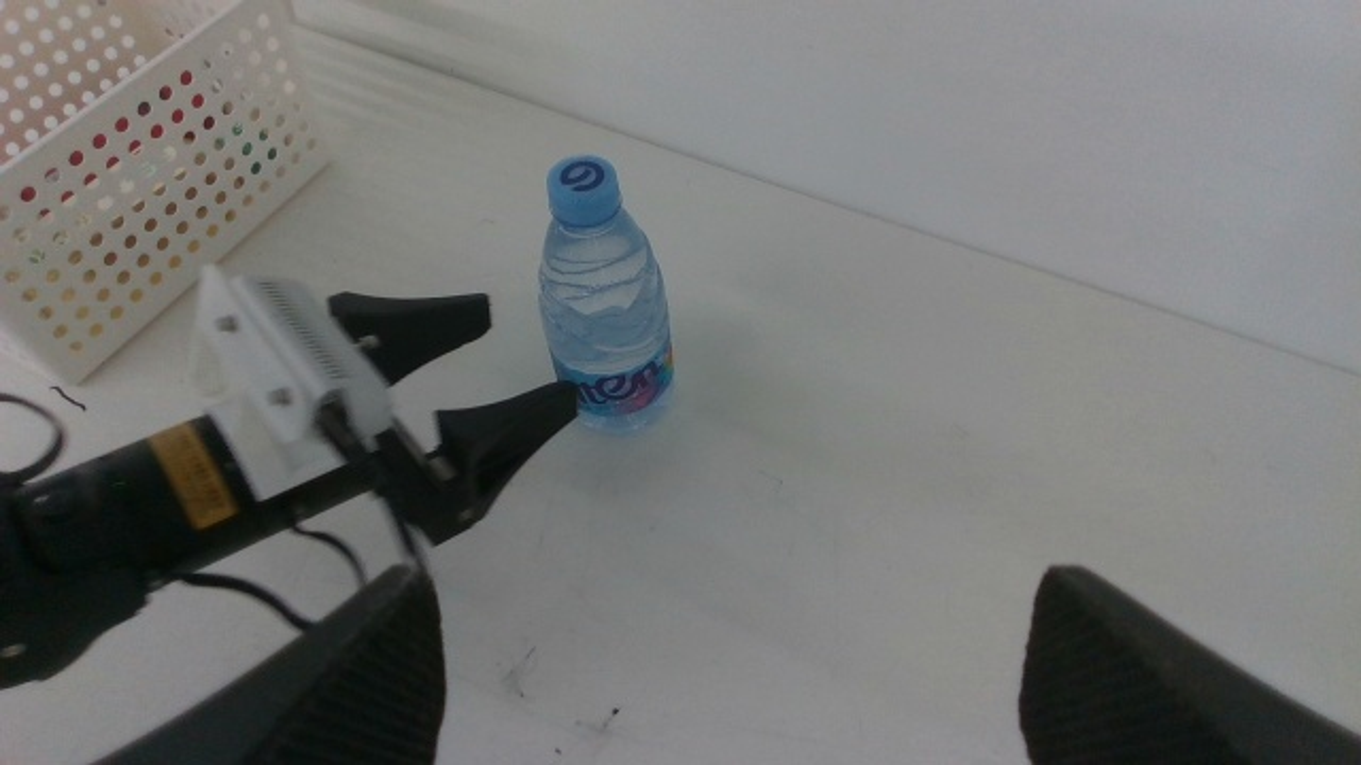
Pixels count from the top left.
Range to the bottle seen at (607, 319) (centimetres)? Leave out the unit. 46.9
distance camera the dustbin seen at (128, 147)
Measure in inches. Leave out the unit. 21.0
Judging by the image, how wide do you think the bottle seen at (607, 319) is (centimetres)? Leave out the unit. 6.4
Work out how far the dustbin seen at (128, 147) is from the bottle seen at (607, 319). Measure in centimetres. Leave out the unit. 29.3
